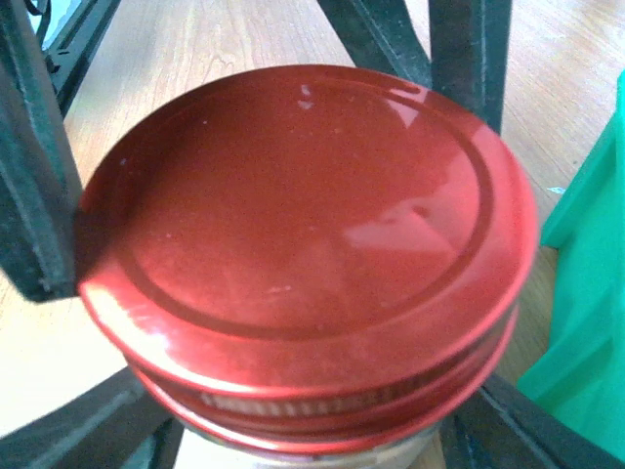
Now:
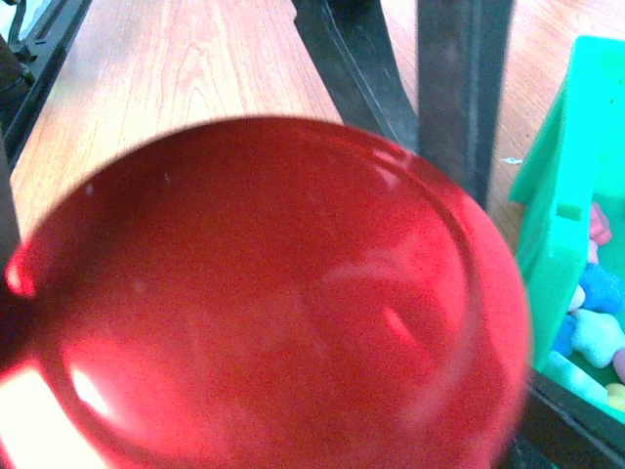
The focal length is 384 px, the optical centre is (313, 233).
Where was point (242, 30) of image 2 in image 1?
[268, 43]
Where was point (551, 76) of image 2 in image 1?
[597, 99]
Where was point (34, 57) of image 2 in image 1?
[57, 67]
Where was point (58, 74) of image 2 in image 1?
[80, 85]
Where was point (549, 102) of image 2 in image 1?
[598, 127]
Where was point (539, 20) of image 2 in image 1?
[578, 36]
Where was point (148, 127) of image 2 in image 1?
hidden
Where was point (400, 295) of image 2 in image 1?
moved
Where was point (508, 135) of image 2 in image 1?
[553, 161]
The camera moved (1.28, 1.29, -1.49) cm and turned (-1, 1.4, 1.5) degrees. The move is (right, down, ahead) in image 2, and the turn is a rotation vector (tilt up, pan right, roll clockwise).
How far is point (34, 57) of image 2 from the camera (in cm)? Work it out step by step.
In image 1: (57, 67)
Lens distortion: small
Without the rotation = (57, 67) rotated by (1, -1.4, -1.5) degrees = (37, 63)
Shift in y = 63 − 57 = 6 px, too small to triangulate
Estimated depth ≈ 34.0 cm
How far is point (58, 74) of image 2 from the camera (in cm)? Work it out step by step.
In image 1: (80, 85)
Lens distortion: small
Without the rotation = (80, 85) rotated by (1, -1.4, -1.5) degrees = (61, 81)
Shift in y = 81 − 74 = 7 px, too small to triangulate
Estimated depth ≈ 33.5 cm
